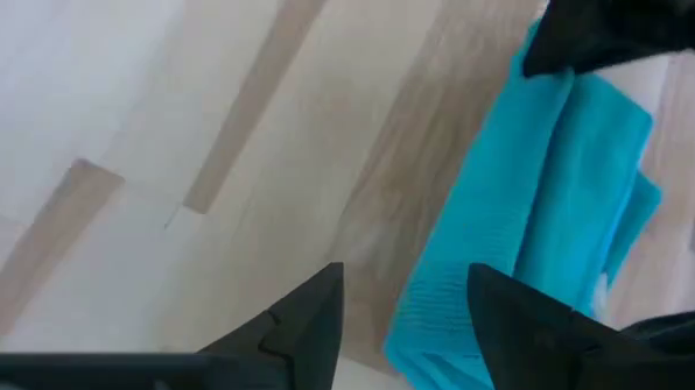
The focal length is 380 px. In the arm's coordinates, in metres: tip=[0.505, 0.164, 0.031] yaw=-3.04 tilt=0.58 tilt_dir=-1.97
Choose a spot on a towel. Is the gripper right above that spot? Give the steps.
Towel: pixel (527, 220)
Where the gripper would land: (365, 272)
Offset right in the image ≈ 0.060 m
Offset up in the image ≈ 0.021 m
Image right, in the arm's axes = (cos(yaw), sin(yaw)) = (cos(-3.04), sin(-3.04)) = (-0.995, -0.101)
Image up, in the arm's axes = (-sin(yaw), cos(yaw)) = (0.101, -0.995)
Move = offset right * image right + offset up * image up = 0.060 * (-0.995, -0.101) + 0.021 * (0.101, -0.995) = (-0.058, -0.027) m
New position = tip + move = (0.505, 0.164) + (-0.058, -0.027) = (0.447, 0.137) m
Distance to move = sqrt((-0.058)^2 + (-0.027)^2) = 0.064 m
Lined up (within 0.02 m)? 0.064 >= 0.02, so no
